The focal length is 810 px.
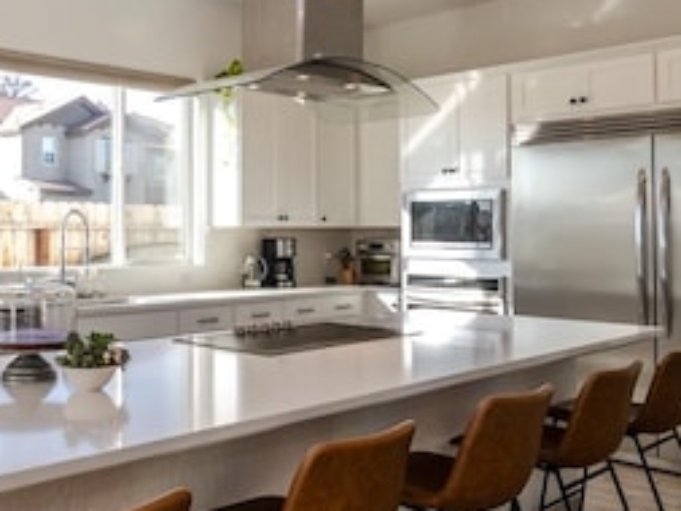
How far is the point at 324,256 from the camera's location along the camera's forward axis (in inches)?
256

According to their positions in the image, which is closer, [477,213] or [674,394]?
[674,394]

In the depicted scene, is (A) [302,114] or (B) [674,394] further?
(A) [302,114]

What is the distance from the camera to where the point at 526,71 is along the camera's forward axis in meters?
5.07

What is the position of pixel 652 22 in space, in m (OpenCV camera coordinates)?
(1.79, -1.39, 5.16)

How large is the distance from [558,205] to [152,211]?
8.19 feet

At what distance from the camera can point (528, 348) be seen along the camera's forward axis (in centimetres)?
291

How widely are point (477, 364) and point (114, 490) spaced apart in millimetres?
1162

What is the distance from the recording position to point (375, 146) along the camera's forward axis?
5942 mm

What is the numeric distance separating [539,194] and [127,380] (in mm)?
3360

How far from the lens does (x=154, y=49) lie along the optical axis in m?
5.10

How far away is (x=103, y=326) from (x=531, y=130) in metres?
2.74

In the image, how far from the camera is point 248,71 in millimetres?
2995

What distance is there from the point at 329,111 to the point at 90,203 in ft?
5.78

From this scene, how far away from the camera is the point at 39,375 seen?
209 centimetres

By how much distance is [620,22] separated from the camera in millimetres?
5270

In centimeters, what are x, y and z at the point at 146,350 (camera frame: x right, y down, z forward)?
(-65, 32, 265)

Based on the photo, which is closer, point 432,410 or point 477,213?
point 432,410

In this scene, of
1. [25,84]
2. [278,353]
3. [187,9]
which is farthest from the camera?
[187,9]

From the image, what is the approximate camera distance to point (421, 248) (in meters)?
5.49

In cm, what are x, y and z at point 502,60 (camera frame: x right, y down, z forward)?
(105, -134, 575)

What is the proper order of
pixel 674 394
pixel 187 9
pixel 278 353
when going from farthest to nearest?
1. pixel 187 9
2. pixel 674 394
3. pixel 278 353

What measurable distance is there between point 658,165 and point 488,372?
2544mm
